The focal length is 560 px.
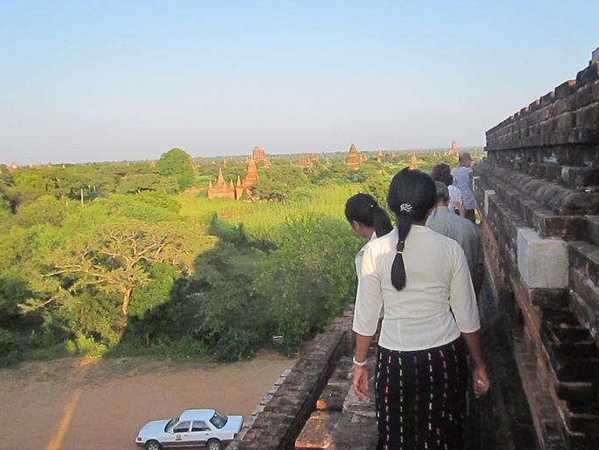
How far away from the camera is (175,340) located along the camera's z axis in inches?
711

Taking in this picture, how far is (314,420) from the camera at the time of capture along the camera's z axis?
285 cm

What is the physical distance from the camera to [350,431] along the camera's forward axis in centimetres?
268

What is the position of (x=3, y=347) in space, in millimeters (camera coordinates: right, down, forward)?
(-8741, 3626, 16896)

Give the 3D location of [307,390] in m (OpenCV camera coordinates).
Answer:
(0.06, 1.15, 3.92)

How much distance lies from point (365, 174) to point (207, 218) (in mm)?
25316

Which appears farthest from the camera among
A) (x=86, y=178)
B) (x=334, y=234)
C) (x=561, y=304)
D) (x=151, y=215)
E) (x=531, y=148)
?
(x=86, y=178)

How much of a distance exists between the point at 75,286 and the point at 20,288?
2.85 meters

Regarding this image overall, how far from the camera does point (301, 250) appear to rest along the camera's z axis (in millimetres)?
15934

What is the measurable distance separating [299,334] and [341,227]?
3524mm

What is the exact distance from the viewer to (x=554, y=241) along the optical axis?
1836 mm

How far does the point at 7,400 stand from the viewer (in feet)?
47.9

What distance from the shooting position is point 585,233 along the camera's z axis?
182 cm

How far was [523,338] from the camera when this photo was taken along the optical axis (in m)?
2.93

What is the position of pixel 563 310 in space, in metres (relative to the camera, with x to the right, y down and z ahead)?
(0.90, 0.29, 1.89)

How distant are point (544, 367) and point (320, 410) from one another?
125 centimetres

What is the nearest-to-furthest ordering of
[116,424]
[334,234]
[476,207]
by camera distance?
[476,207] → [116,424] → [334,234]

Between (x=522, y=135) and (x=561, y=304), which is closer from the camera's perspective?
(x=561, y=304)

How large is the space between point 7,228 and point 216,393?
50.5 feet

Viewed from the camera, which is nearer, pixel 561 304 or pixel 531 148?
pixel 561 304

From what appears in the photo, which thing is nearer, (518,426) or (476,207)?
(518,426)

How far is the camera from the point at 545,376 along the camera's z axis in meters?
2.28

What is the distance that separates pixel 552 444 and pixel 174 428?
9.87 m
